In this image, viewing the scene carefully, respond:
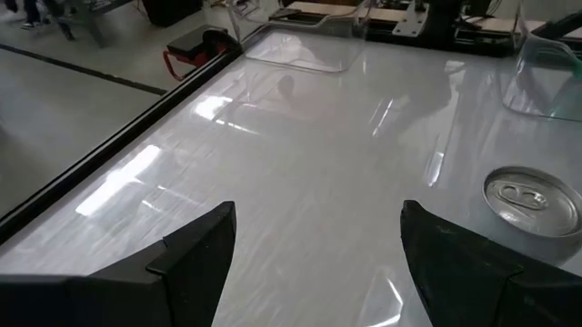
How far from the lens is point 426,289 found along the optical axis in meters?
0.087

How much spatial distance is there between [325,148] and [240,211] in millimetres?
147

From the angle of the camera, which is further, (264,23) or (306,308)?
(264,23)

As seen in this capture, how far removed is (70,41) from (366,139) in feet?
14.289

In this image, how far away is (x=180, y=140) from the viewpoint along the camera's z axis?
45.8 centimetres

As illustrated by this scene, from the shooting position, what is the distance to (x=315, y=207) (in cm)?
34.7

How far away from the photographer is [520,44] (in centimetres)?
44.2

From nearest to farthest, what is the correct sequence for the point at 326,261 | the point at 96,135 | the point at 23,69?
the point at 326,261, the point at 96,135, the point at 23,69

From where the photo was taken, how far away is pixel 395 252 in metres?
0.300

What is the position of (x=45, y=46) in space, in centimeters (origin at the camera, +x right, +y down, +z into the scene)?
(-292.4, -140.7, 343.7)

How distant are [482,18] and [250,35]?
498mm

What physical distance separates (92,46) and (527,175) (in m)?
4.173

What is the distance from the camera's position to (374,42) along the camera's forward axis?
2.052 feet

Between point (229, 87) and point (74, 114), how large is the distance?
2.450m

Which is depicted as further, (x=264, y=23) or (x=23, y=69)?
(x=23, y=69)

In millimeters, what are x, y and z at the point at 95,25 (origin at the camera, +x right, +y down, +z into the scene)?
(-2191, -1552, 3223)

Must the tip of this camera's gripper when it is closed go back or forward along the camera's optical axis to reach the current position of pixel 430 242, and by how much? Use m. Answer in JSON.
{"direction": "back", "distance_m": 0.025}

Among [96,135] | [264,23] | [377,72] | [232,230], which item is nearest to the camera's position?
[232,230]

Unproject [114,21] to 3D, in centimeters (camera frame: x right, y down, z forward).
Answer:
(-228.4, -184.8, 372.0)

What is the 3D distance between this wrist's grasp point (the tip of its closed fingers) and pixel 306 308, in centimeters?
19.7

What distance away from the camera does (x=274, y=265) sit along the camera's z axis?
30.3 centimetres

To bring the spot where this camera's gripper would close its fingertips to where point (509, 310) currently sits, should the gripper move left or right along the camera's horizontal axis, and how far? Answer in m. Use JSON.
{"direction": "right", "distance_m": 0.033}

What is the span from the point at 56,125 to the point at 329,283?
9.059ft

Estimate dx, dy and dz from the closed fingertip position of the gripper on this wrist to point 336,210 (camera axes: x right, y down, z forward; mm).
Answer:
(41, 32, 233)

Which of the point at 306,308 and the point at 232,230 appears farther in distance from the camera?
the point at 306,308

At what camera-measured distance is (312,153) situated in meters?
0.411

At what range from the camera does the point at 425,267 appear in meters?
0.087
